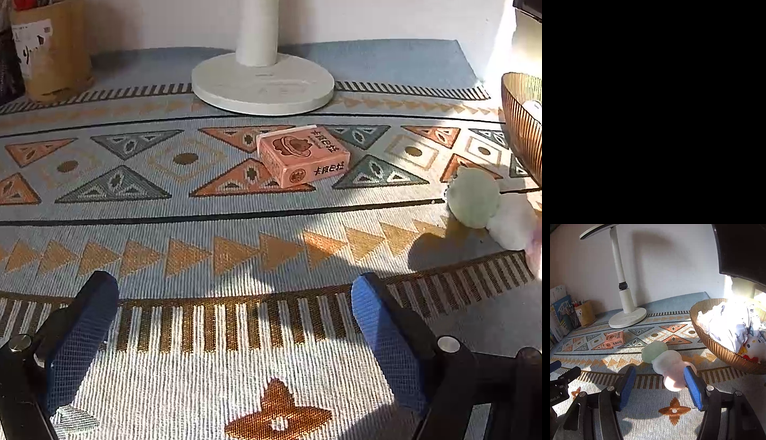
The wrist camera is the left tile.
depth to the pink box seen at (301, 154) (millimetres)	225
measured depth of the lamp seen at (262, 85) (millimetres)	310
farther target (pixel (251, 115), pixel (440, 114))	pixel (440, 114)
which nearer pixel (317, 39) vs pixel (145, 178)	pixel (145, 178)
